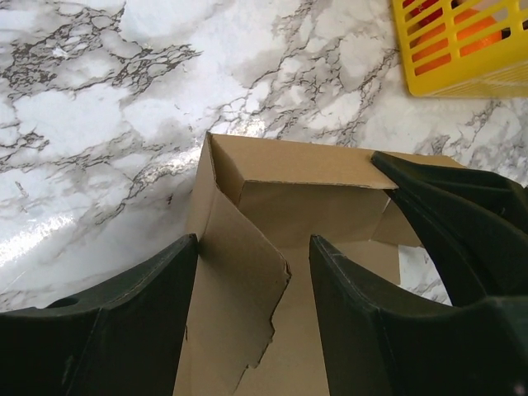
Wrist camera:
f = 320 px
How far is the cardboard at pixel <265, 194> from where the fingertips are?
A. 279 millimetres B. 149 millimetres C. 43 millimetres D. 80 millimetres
D
